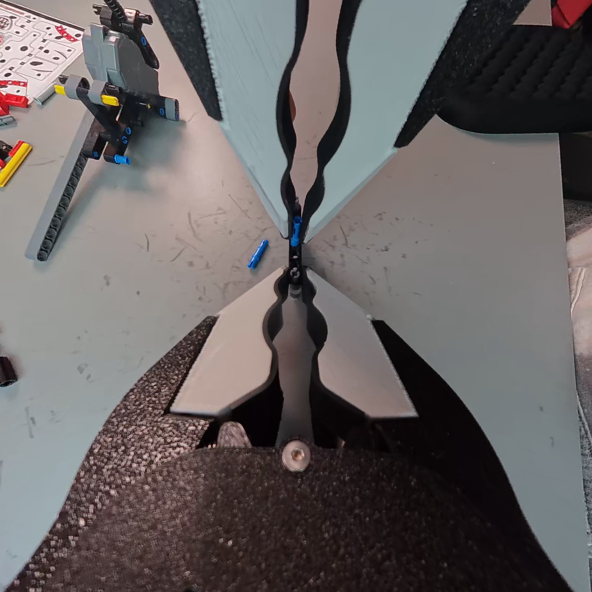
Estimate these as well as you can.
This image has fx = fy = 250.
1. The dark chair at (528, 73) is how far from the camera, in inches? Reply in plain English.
The camera sees the dark chair at (528, 73) at a depth of 8.9 inches.
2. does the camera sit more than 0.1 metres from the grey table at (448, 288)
Yes.
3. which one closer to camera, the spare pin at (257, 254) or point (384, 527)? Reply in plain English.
Of the spare pin at (257, 254) and point (384, 527), the lower depth value goes to point (384, 527).
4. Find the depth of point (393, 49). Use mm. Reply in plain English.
Seen from the camera, point (393, 49) lies at a depth of 63 millimetres.
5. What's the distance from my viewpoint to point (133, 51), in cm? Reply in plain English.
Point (133, 51) appears at a camera distance of 17.2 centimetres.
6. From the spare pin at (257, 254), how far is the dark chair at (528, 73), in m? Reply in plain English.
A straight line from the spare pin at (257, 254) to the dark chair at (528, 73) would be 0.301 metres long.
